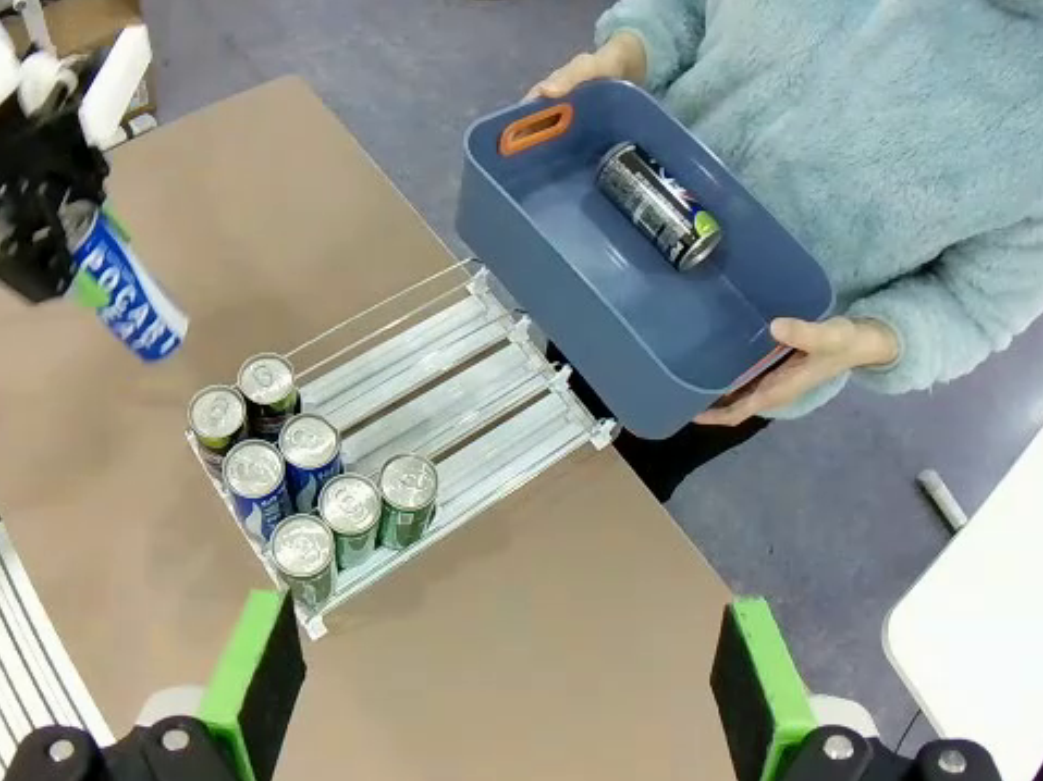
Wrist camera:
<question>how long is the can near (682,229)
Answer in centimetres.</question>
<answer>13.1 centimetres</answer>
